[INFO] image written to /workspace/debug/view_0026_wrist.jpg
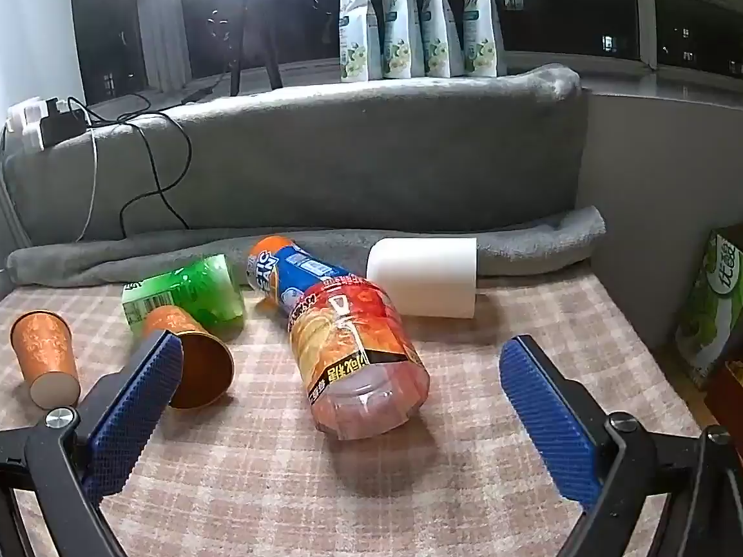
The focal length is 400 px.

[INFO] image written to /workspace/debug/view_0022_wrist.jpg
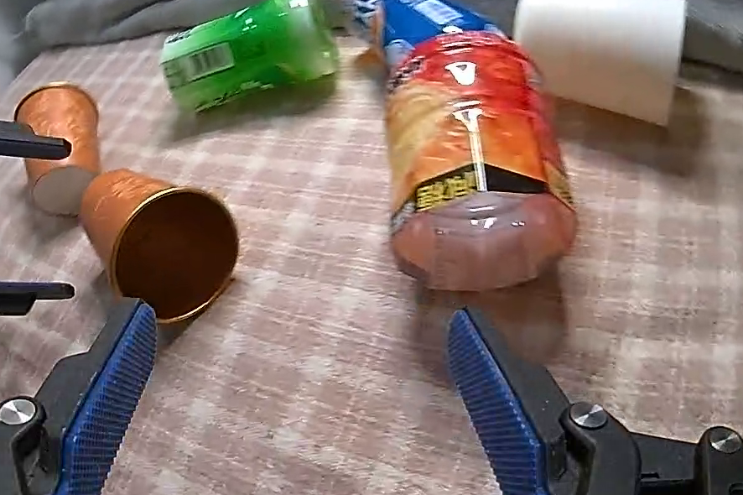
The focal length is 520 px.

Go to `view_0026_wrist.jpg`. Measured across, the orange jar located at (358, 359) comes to 0.076 m.
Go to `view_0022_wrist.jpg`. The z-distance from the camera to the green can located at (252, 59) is 0.349 m.
